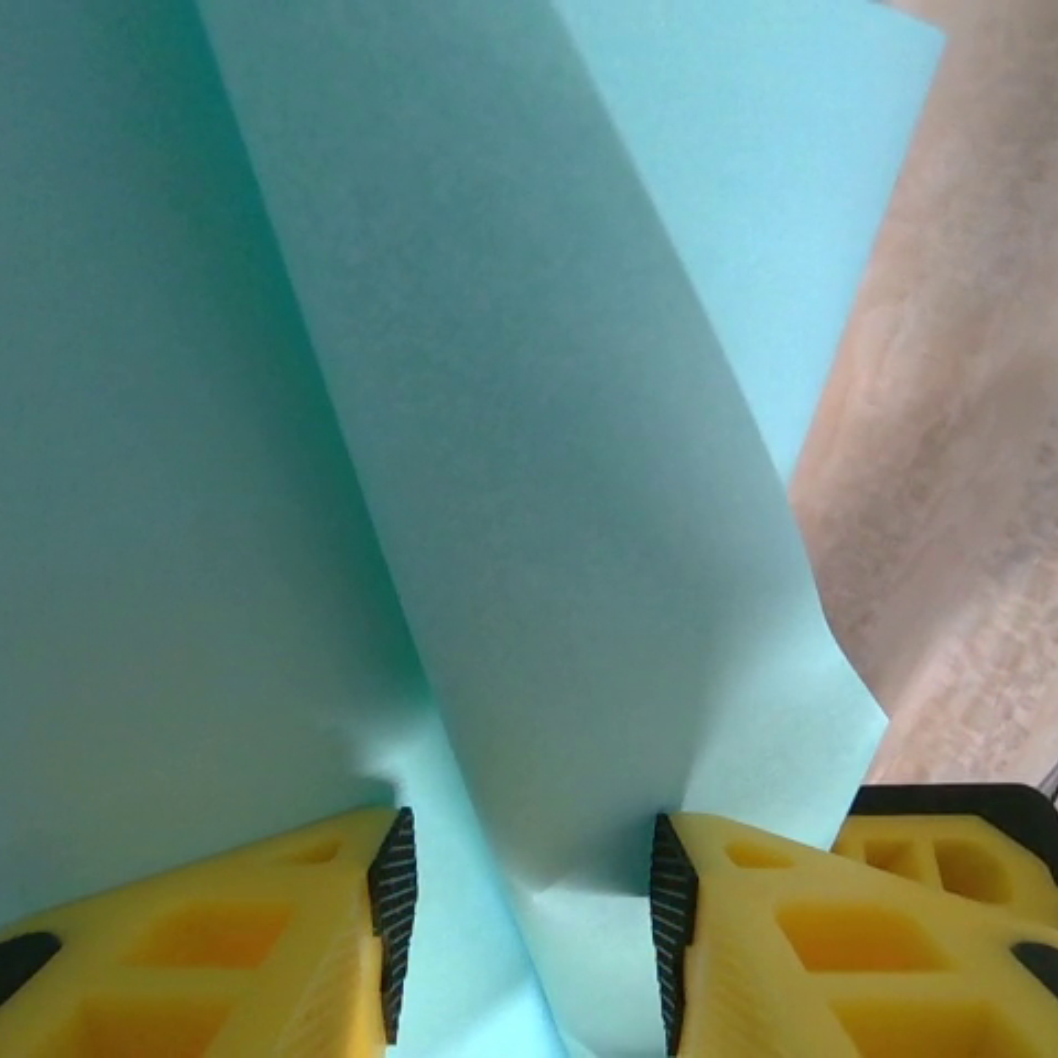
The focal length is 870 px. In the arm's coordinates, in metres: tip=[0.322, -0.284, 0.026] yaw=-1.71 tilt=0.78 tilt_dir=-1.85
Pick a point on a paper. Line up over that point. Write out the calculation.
Paper: at (126, 660)
Spot straight below the gripper: (532, 852)
Error right in the image ≈ -0.030 m
Error up in the image ≈ 0.037 m
Image right, in the arm's axes = (cos(yaw), sin(yaw)) = (cos(-1.71), sin(-1.71)) = (-0.139, -0.990)
Image up, in the arm's axes = (-sin(yaw), cos(yaw)) = (0.990, -0.139)
Move = error right × image right + error up × image up = -0.030 × (-0.139, -0.990) + 0.037 × (0.990, -0.139) = (0.041, 0.025) m
New position = tip + move = (0.322, -0.284) + (0.041, 0.025) = (0.363, -0.259) m
Distance to move = √(0.041² + 0.025²) = 0.048 m
Lined up before moving (within 0.02 m)? 0.048 ≥ 0.02, so no
